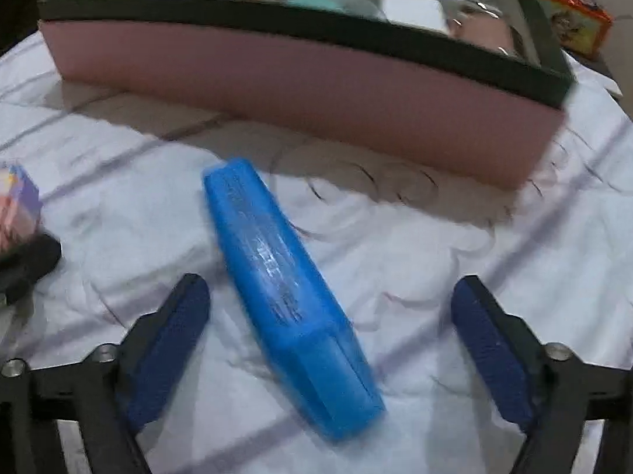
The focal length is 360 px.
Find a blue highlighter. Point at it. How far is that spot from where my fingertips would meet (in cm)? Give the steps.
Where the fingertips would meet: at (331, 284), depth ≈ 12.9 cm
Blue highlighter: at (308, 340), depth ≈ 9.0 cm
Forward = object depth - fingertip depth = 9.0 - 12.9 = -3.9 cm
Right of the fingertips ≈ -0.6 cm
Down from the fingertips ≈ 0.5 cm
Total distance = √(forward² + right² + down²) = √((-3.9)² + (-0.6)² + 0.5²) = 4.0 cm
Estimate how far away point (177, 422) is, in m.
0.082
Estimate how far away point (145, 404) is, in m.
0.063
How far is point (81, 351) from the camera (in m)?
0.090
